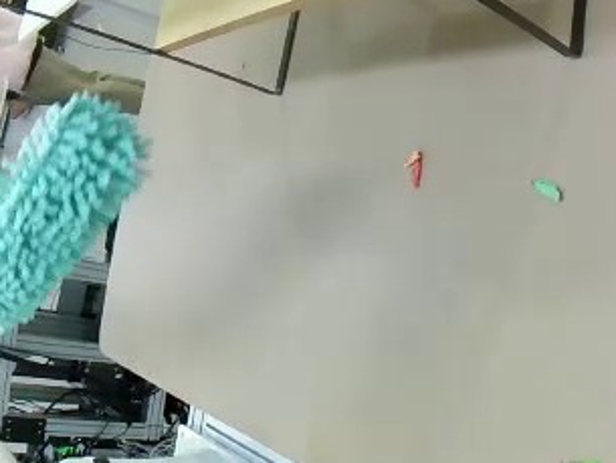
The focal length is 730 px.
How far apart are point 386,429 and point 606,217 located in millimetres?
260

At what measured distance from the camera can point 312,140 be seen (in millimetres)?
760

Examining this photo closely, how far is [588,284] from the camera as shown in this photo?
469 millimetres

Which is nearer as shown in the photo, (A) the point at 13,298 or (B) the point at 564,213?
(B) the point at 564,213

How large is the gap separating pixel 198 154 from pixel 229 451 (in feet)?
1.43

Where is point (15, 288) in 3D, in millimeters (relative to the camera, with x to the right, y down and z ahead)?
(-274, 50, 641)

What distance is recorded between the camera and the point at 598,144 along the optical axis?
48.2 cm

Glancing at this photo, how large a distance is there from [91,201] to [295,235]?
23.4 cm

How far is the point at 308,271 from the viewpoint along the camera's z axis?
0.72 meters

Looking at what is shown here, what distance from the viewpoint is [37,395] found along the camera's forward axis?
2.77 metres

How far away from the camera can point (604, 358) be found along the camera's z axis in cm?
44.8

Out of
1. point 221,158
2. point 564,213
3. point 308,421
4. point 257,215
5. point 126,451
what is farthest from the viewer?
point 126,451

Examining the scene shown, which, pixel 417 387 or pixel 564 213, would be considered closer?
pixel 564 213

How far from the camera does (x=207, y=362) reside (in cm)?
85.0

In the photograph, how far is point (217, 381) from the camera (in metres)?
0.83

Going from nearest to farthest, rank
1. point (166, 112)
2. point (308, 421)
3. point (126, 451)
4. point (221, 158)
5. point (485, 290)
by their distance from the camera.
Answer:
point (485, 290)
point (308, 421)
point (221, 158)
point (166, 112)
point (126, 451)

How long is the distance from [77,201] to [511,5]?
0.40 m

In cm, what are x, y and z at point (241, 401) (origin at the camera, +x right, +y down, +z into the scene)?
(-7.4, 18.5, 78.0)

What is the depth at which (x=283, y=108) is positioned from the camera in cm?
81.3

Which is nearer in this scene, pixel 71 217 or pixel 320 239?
pixel 71 217

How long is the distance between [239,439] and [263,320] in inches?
12.60

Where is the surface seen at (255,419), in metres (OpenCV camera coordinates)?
(-0.057, 0.199, 0.755)

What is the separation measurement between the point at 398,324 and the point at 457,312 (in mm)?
67
